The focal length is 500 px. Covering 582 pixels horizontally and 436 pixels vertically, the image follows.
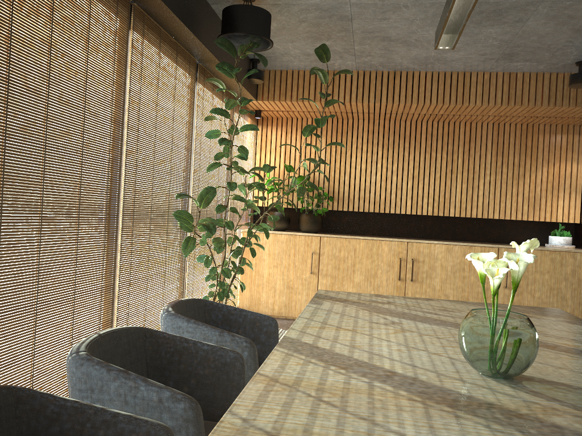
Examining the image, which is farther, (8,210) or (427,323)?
(427,323)

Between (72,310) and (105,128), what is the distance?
1.27 m

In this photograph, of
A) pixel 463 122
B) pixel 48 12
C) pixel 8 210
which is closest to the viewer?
pixel 8 210

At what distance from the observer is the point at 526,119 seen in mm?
7128

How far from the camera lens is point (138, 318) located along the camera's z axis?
4238 millimetres

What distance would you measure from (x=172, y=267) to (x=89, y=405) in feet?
12.2

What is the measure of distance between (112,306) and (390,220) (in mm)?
5107

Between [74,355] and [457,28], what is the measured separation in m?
3.15

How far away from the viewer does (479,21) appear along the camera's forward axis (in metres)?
4.89

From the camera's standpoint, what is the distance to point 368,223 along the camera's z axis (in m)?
7.99

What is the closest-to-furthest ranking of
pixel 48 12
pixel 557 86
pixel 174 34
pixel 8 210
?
1. pixel 8 210
2. pixel 48 12
3. pixel 174 34
4. pixel 557 86

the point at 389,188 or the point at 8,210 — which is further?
the point at 389,188

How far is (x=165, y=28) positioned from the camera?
4.36m

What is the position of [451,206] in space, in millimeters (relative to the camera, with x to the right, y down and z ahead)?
(2421, -167, 7599)

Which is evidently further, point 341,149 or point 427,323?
point 341,149

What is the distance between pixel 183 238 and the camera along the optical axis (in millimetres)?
5173

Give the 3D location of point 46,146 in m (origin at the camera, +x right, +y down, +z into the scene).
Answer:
(-1.42, -0.41, 2.93)

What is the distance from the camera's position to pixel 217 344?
2.74m

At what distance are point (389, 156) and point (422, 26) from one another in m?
2.84

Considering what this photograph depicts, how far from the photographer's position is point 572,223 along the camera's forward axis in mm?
7526

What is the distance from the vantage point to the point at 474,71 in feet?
21.2

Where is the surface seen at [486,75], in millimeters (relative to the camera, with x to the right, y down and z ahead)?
(2504, -1828, 6445)

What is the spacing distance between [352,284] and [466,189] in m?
2.26
